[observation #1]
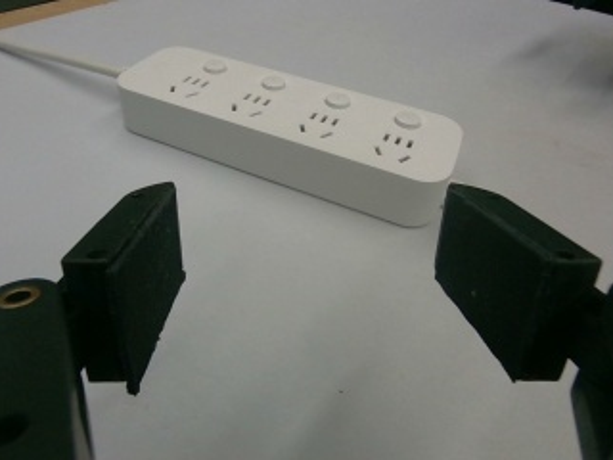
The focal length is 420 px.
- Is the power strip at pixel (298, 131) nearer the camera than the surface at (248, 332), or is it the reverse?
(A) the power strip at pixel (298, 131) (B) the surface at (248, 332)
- B
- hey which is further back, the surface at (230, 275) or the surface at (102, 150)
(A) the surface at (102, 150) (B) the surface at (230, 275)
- A
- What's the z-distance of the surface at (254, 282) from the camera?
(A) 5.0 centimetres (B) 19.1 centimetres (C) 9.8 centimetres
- B
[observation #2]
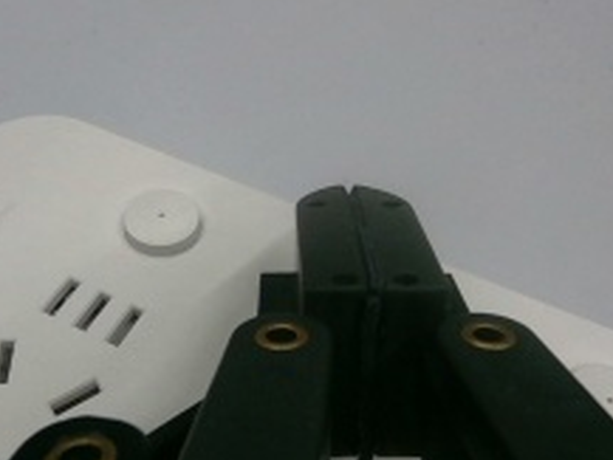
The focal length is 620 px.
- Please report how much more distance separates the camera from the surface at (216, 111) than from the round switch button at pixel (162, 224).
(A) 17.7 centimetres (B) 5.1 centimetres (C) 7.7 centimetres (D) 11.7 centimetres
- C
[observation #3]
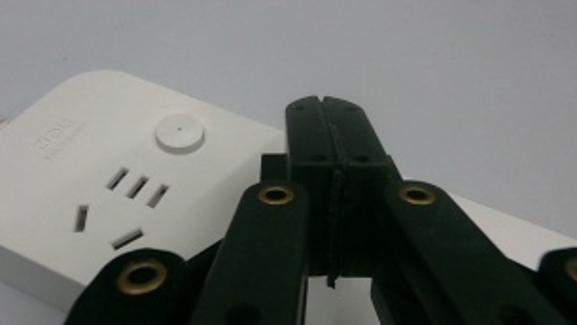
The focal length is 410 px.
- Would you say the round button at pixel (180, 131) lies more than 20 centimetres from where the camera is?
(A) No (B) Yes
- A
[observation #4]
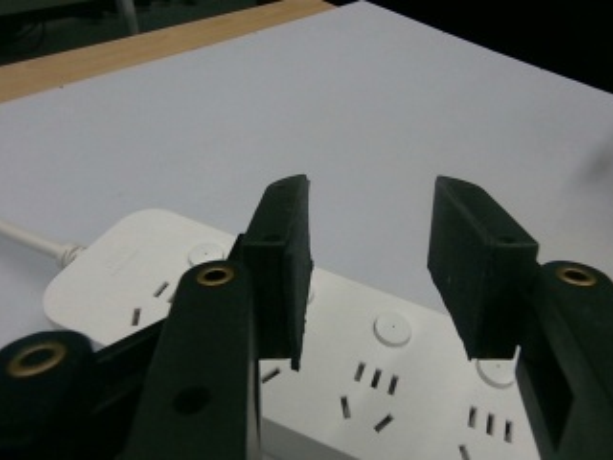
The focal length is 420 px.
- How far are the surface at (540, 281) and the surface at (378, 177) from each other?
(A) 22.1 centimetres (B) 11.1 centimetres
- A
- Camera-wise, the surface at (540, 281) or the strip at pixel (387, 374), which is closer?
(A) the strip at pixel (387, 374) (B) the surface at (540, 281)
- B
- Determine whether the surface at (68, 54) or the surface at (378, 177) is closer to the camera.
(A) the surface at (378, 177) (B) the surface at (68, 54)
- A
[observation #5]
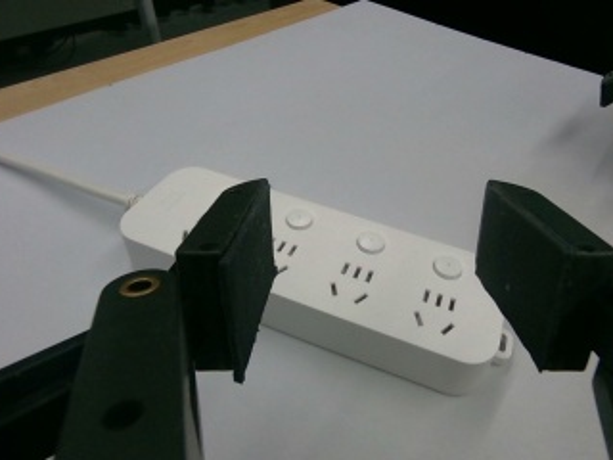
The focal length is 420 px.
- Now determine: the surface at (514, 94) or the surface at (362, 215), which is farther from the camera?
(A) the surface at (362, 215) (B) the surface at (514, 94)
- B
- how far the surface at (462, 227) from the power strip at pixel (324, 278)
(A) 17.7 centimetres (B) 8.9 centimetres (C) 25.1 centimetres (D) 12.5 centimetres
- D
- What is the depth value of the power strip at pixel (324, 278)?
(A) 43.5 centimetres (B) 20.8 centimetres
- B
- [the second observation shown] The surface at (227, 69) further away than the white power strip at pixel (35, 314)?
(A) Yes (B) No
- A
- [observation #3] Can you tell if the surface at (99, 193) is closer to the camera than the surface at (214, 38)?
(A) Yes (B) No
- A
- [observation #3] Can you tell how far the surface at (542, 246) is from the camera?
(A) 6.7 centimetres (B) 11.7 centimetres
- B
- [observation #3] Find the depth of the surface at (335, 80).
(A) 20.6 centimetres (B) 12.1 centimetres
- A
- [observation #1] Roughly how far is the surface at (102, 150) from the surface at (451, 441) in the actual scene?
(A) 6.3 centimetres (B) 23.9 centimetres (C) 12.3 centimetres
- B
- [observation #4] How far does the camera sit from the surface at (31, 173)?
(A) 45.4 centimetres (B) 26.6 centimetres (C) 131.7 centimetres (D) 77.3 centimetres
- B
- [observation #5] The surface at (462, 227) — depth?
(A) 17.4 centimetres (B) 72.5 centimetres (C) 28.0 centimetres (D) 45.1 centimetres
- C
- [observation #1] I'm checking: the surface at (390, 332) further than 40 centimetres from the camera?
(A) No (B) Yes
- A
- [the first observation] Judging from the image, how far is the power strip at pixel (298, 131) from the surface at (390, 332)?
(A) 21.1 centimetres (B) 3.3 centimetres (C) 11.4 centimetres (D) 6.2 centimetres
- C
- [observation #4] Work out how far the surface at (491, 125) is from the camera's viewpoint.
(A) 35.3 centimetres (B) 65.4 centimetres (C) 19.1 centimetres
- A
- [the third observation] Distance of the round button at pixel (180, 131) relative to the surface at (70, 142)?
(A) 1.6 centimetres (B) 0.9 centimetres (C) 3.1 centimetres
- C
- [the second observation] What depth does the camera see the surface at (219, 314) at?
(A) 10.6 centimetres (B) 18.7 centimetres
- A
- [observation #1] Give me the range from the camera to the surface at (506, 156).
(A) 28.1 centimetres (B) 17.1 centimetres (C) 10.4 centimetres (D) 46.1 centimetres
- A
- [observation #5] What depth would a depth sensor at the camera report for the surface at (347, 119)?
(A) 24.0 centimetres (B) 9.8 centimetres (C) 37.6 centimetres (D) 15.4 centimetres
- C
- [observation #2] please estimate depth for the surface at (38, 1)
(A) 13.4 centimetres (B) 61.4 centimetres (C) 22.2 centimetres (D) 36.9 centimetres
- C
